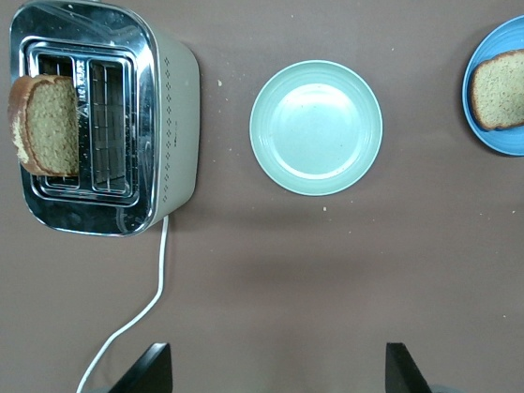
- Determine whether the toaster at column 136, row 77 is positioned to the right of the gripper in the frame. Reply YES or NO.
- NO
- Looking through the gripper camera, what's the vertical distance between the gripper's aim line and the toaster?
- up 7.3 inches
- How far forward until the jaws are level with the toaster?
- 9.0 inches
